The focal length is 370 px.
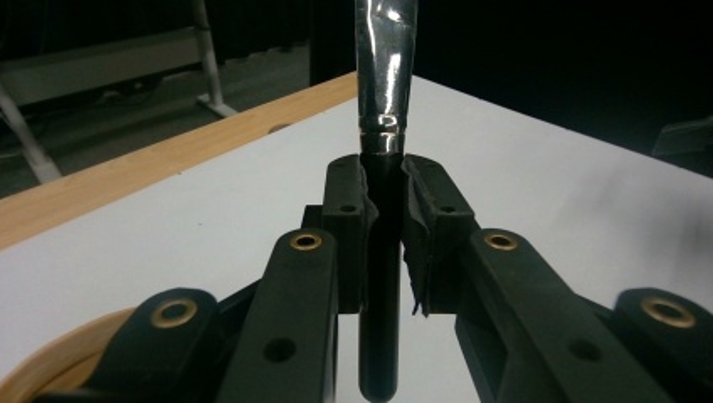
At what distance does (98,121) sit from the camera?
1.639 meters

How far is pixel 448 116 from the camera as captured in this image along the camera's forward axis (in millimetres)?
493

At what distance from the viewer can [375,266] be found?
0.316 ft

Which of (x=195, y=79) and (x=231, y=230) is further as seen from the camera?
(x=195, y=79)

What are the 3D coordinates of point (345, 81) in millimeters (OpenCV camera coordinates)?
(-18, -201, 609)

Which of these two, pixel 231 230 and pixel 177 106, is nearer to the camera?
pixel 231 230

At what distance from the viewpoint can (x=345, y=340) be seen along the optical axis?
235 mm

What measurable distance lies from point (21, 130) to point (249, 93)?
0.983 m

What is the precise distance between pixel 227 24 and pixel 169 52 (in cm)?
71.0

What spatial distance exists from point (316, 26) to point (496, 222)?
3.963 feet

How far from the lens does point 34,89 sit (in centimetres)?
127.2

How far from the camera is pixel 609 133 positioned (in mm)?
677

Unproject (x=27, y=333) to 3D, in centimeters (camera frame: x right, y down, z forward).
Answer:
(-20.1, 8.1, 22.2)

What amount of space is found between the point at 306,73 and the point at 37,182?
1.435 m

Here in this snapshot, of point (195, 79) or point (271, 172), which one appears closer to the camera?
point (271, 172)

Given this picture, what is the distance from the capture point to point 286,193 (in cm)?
34.4

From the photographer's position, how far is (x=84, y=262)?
26.5cm

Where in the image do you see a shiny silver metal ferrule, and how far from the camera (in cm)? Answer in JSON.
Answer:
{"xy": [382, 101], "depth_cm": 9.0}
